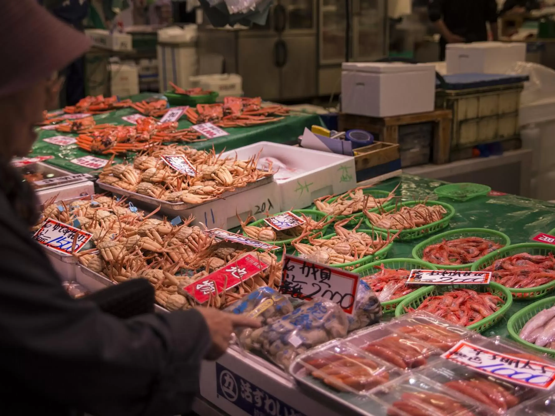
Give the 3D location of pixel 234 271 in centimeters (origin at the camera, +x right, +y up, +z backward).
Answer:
(-15, -22, -214)

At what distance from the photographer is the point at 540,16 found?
1049 cm

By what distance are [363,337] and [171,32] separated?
8077mm

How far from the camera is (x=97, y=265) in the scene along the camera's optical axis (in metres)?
2.41

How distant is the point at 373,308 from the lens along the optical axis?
1.87 m

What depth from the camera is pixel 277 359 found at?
1.71 meters

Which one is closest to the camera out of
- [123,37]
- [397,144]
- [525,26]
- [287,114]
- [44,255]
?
[44,255]

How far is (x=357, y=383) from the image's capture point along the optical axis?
5.02ft

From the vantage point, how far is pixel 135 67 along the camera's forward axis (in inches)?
374

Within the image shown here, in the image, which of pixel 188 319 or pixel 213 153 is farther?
pixel 213 153

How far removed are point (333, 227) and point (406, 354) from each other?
140cm

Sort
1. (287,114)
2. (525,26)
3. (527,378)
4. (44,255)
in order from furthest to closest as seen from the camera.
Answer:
(525,26), (287,114), (527,378), (44,255)

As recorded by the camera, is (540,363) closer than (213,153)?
Yes

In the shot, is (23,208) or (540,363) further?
(540,363)

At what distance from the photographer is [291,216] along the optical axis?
9.44 feet

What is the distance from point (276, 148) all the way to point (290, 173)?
30 cm

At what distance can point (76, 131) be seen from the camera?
4717 millimetres

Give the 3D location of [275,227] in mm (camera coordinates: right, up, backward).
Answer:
(-9, -87, -2725)

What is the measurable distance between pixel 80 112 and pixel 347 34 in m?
2.53

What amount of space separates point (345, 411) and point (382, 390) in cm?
11

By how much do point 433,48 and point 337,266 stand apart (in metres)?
9.55

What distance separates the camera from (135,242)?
2.49 m

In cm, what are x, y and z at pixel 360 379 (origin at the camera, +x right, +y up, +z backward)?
(21, -43, -153)
